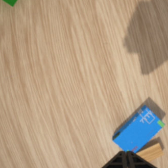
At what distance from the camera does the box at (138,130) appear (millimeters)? 232 mm
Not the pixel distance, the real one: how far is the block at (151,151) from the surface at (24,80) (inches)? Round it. 9 in
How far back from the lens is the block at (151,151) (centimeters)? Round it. 24 cm
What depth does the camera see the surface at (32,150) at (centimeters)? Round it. 28 cm
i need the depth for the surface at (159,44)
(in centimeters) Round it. 24 cm
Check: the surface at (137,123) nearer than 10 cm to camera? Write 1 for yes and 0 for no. 0
